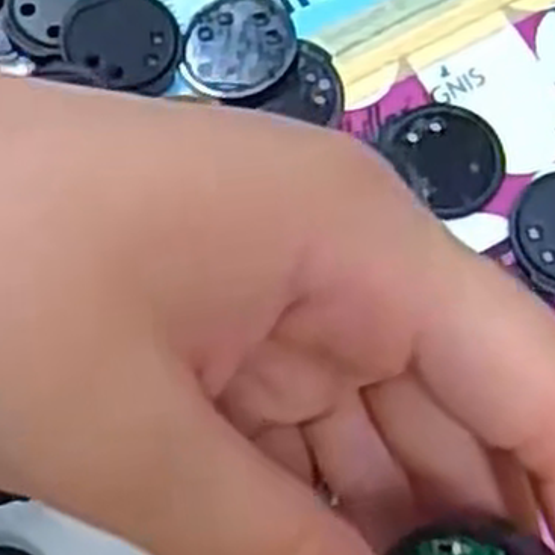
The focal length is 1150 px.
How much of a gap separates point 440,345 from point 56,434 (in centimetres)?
4.4

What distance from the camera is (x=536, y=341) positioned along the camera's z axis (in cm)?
13.2

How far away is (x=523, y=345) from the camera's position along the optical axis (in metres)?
0.132

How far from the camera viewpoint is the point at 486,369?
13.4 centimetres

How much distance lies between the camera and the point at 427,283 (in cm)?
13.1

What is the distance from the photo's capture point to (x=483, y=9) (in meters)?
0.290

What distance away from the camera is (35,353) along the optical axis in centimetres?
12.5

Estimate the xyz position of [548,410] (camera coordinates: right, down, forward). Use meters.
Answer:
(0.031, 0.015, 0.134)

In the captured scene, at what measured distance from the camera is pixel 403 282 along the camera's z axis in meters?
0.131

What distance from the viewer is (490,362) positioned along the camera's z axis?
0.134m

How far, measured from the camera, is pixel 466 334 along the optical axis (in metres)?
0.133

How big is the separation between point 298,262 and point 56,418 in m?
0.031

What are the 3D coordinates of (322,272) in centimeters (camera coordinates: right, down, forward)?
(0.5, -0.1, 13.1)

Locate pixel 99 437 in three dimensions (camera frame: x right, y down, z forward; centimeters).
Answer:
(-1.9, 1.7, 12.7)

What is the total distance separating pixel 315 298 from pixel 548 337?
1.06 inches
